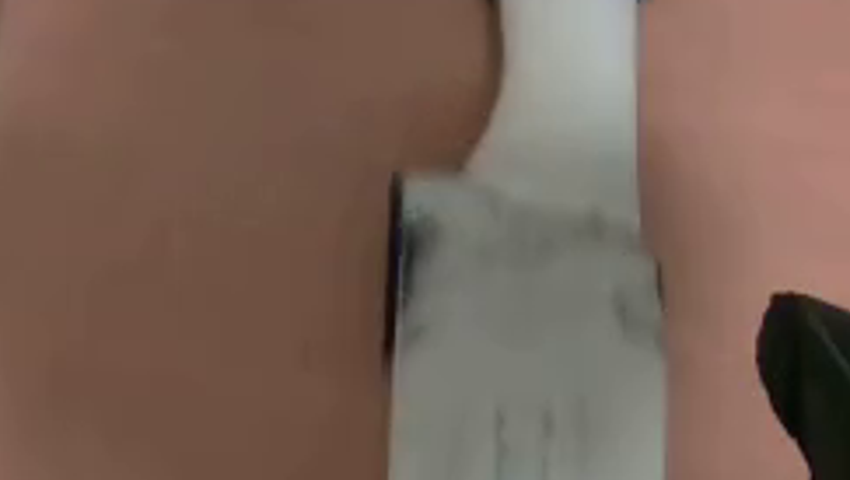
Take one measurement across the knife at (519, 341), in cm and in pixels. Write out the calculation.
Physical size ≈ 4.9 cm
Edges: (394, 337), (666, 347)
Apparent size = √((666 − 394)² + (347 − 337)²) = 272 px
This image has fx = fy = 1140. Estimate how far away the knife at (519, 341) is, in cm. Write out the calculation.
Distance from the camera = focal length × physical size / apparent size = 1140 × 4.9 / 272 = 20.5 cm
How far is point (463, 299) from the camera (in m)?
0.197
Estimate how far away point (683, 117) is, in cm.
22.1
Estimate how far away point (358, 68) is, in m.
0.224
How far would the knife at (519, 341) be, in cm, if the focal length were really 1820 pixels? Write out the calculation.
Distance from the camera = focal length × physical size / apparent size = 1820 × 4.9 / 272 = 32.8 cm
